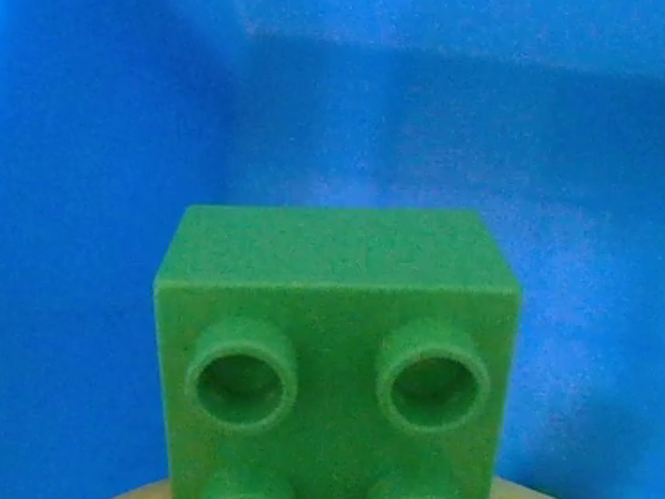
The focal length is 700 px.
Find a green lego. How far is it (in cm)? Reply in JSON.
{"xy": [336, 342], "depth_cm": 6.2}
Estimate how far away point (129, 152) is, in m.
0.123
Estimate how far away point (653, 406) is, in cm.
17.3
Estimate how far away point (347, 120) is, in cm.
18.4
